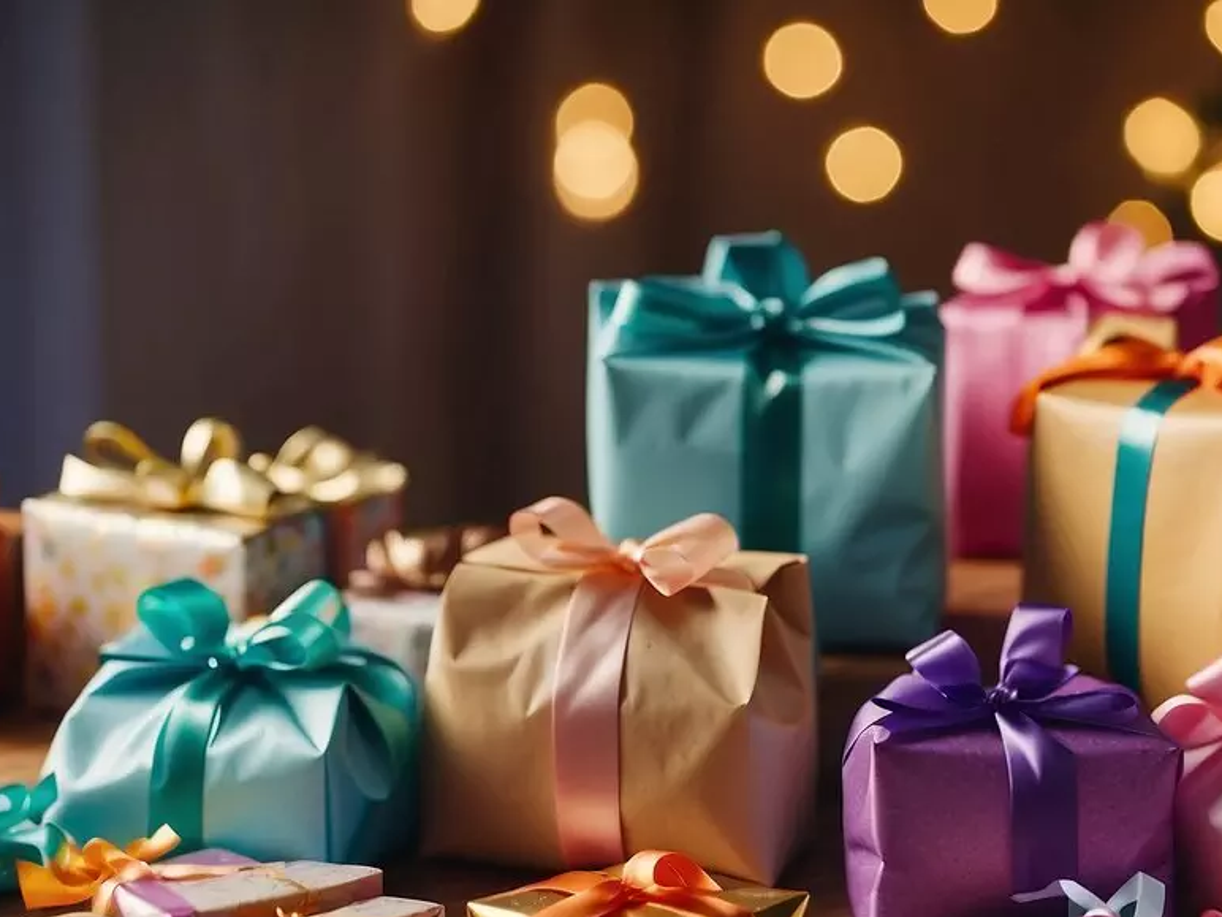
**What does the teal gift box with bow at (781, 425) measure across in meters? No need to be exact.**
0.2 m or so.

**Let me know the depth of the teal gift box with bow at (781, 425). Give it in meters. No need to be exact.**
It's 1.9 m away.

